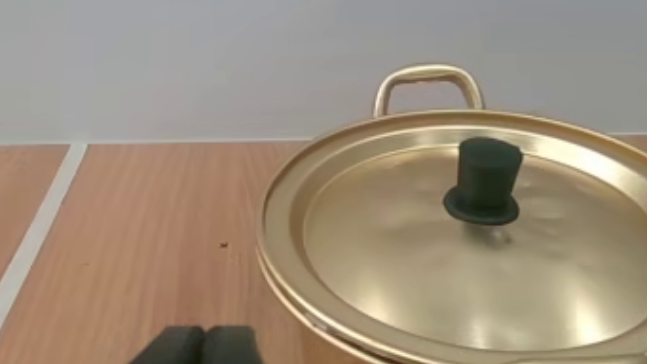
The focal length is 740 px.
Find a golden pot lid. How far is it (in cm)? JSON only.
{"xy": [452, 260], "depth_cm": 25.1}
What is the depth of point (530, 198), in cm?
28.2
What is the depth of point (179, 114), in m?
0.485
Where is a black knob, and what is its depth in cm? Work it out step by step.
Position in the image: (490, 163)
Endpoints: (480, 224), (486, 139)
Size in pixels = sqrt((486 - 480)^2 + (224 - 139)^2) = 85 px
Physical size: about 3.1 cm
Distance = focal length * physical size / size in pixels = 740 * 3.1 / 85 = 27.0 cm
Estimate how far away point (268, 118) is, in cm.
48.5
